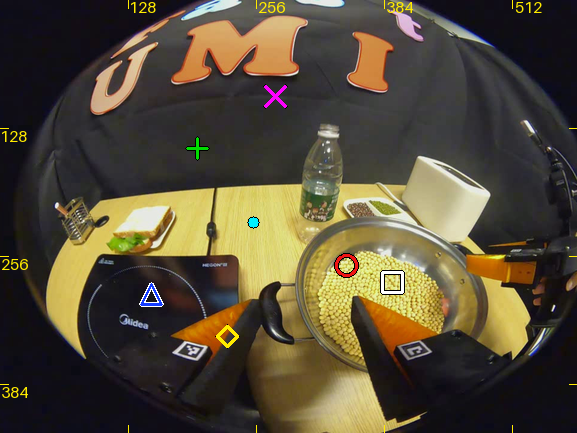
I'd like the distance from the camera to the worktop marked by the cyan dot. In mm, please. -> 407 mm
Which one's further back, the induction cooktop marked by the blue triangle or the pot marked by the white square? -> the pot
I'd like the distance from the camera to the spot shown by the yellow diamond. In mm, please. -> 86 mm
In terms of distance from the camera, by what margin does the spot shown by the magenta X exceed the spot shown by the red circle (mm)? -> 123 mm
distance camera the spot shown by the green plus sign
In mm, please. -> 457 mm
